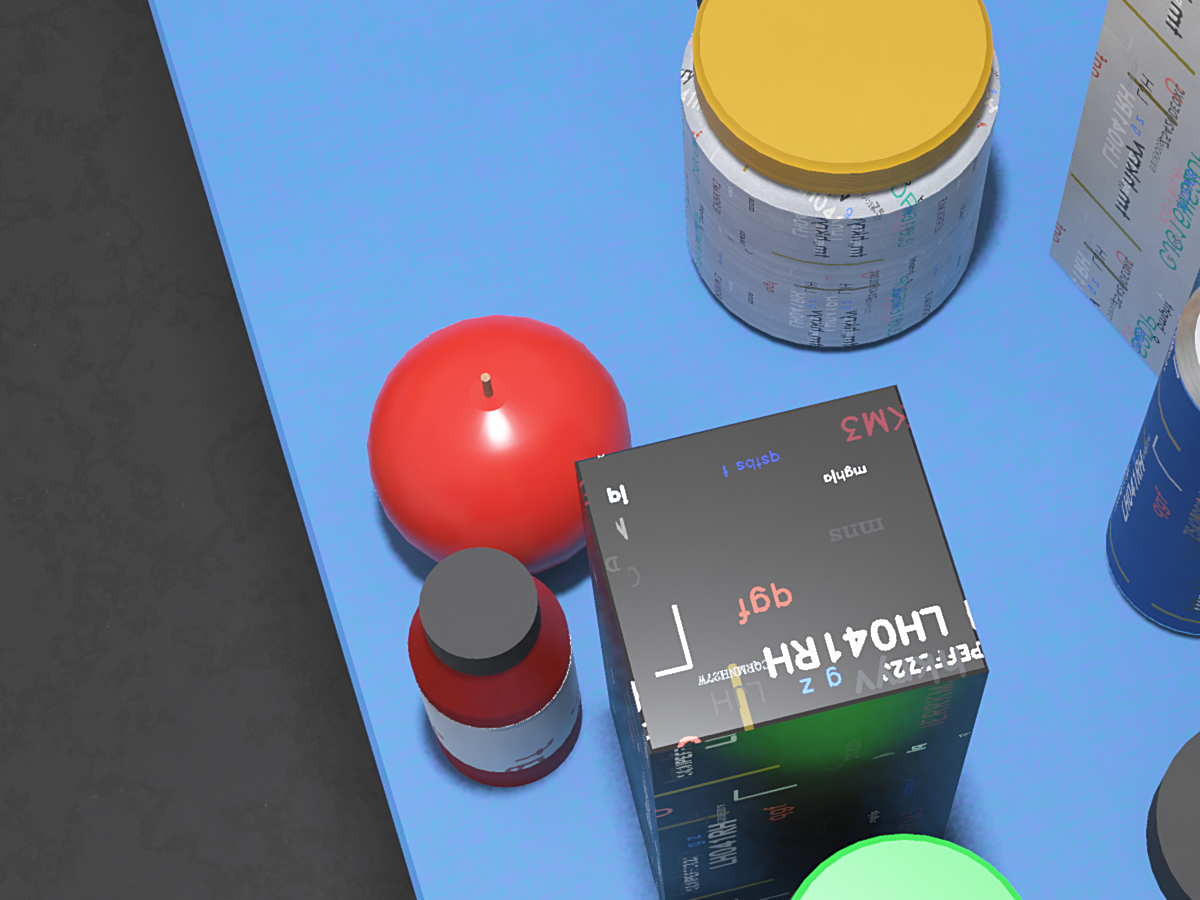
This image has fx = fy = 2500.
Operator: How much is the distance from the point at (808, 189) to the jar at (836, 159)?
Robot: 1.4cm
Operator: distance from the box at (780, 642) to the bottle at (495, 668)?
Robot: 11.8cm
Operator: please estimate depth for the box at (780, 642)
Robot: 53.4cm
